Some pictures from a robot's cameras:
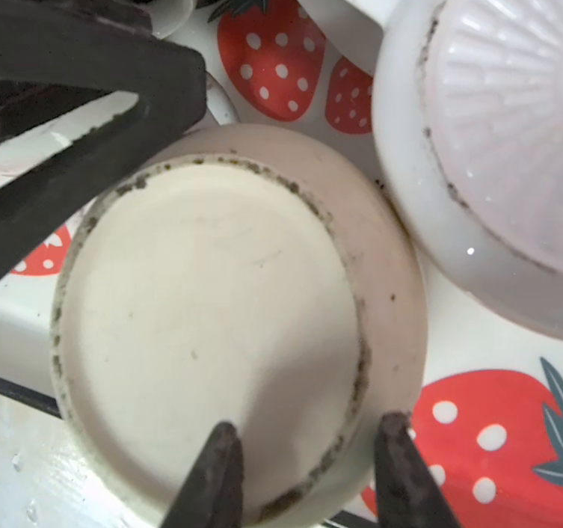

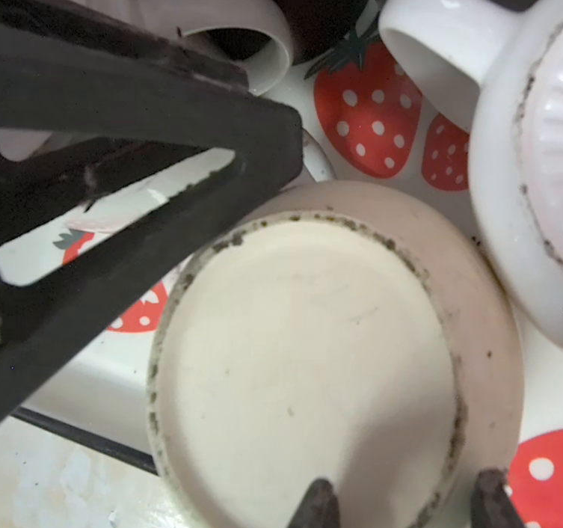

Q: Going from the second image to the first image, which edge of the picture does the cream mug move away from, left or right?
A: right
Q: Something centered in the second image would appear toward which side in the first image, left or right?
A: left
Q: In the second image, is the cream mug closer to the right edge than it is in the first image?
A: yes
